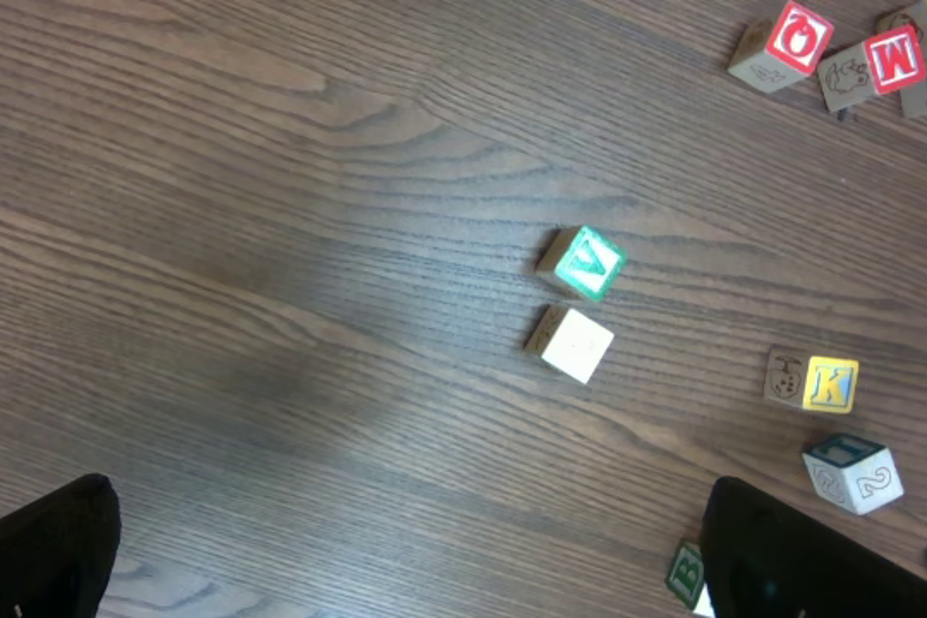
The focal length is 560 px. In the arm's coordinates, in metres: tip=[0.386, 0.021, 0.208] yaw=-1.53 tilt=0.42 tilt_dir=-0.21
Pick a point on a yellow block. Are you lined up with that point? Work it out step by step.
Yellow block: at (833, 371)
Where the gripper would land: (357, 353)
Gap right in the picture ≈ 0.259 m
Gap up in the picture ≈ -0.008 m
Picture right, in the arm's axes = (cos(yaw), sin(yaw)) = (cos(-1.53), sin(-1.53)) = (0.041, -0.999)
Picture up, in the arm's axes = (-sin(yaw), cos(yaw)) = (0.999, 0.041)
Move = gap right × picture right + gap up × picture up = 0.259 × (0.041, -0.999) + (-0.008) × (0.999, 0.041) = (0.003, -0.259) m
New position = tip + move = (0.386, 0.021) + (0.003, -0.259) = (0.389, -0.238) m
Length of the move = √(0.003² + (-0.259)²) = 0.259 m
Lined up (within 0.02 m)? 0.259 ≥ 0.02, so no
